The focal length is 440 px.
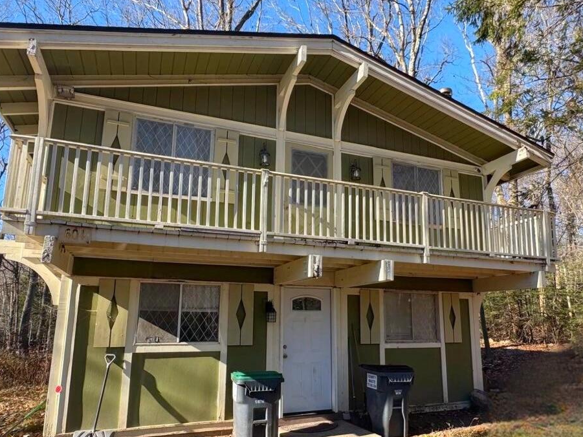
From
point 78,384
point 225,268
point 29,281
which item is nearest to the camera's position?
point 78,384

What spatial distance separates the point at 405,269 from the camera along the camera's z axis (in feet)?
25.7

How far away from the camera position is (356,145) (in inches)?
322

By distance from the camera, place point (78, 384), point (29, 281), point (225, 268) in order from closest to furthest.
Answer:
point (78, 384), point (225, 268), point (29, 281)

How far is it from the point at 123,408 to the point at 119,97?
4618 millimetres

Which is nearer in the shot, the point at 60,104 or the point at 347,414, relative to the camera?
the point at 60,104

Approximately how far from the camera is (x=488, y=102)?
1847 cm

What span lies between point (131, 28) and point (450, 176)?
6.53 m

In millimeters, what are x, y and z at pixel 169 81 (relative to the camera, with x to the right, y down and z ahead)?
(-1961, -2200, 6864)

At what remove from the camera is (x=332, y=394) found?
758cm

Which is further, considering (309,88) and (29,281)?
(29,281)

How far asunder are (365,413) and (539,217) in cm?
462

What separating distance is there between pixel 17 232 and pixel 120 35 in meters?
2.97

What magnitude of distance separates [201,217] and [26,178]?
2.41 m

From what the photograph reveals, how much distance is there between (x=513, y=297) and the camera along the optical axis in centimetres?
1511

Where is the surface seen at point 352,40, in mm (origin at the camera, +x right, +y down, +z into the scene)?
(2547, -7475, 18342)

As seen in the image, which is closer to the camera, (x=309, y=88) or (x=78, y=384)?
(x=78, y=384)

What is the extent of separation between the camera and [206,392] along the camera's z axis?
21.8 feet

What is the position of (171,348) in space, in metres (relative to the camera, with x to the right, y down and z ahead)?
(-1.82, 1.97, 6.52)

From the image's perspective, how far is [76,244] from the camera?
17.5ft

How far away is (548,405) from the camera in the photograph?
285 inches

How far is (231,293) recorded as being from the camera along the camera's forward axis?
7.05m

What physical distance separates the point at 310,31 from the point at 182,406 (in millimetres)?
16657
